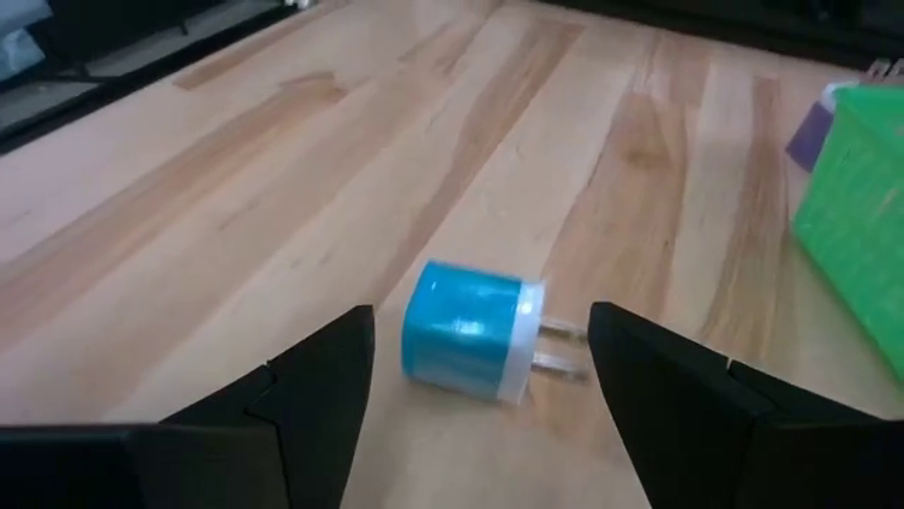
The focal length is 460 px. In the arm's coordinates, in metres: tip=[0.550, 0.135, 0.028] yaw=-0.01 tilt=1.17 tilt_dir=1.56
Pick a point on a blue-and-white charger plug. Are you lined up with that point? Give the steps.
Blue-and-white charger plug: at (473, 347)
Going straight down, the gripper lands at: (493, 355)
Gap right in the picture ≈ -0.005 m
Gap up in the picture ≈ 0.002 m
Picture right, in the arm's axes = (cos(yaw), sin(yaw)) = (cos(-0.01), sin(-0.01)) = (1.000, -0.010)
Picture up, in the arm's axes = (-sin(yaw), cos(yaw)) = (0.010, 1.000)
Move = gap right × picture right + gap up × picture up = -0.005 × (1.000, -0.010) + 0.002 × (0.010, 1.000) = (-0.005, 0.002) m
Goal = tip + move = (0.550, 0.135) + (-0.005, 0.002) = (0.545, 0.137) m
Length of the move = √((-0.005)² + 0.002²) = 0.005 m
Lined up (within 0.02 m)? 0.005 < 0.02, so yes
